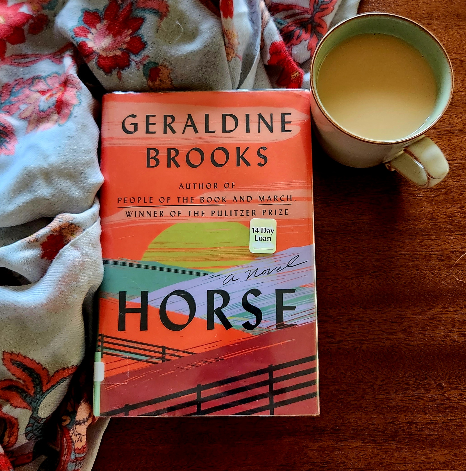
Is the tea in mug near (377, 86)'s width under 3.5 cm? nope
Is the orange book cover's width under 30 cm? yep
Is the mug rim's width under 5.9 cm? nope
